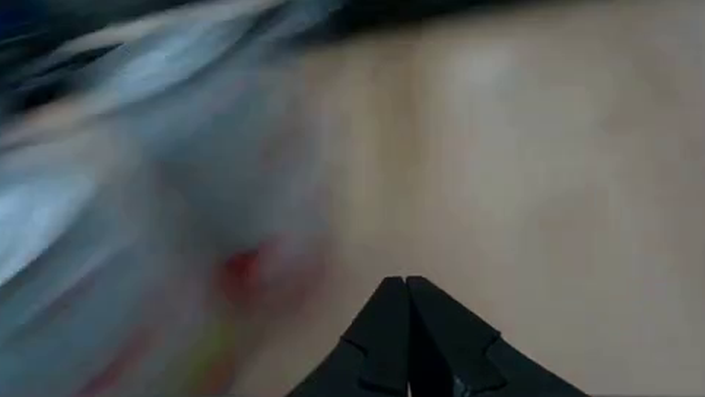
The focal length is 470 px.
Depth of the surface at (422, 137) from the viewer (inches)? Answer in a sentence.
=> The distance between the camera and the surface at (422, 137) comes out to 11 inches.
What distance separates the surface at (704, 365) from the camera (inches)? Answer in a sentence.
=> Measured from the camera, the surface at (704, 365) is 6 inches away.
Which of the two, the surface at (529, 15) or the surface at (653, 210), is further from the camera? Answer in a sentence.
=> Between the surface at (529, 15) and the surface at (653, 210), the object deeper in the scene is the surface at (529, 15).
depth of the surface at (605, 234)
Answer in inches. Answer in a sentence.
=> The surface at (605, 234) appears at a camera distance of 8 inches.
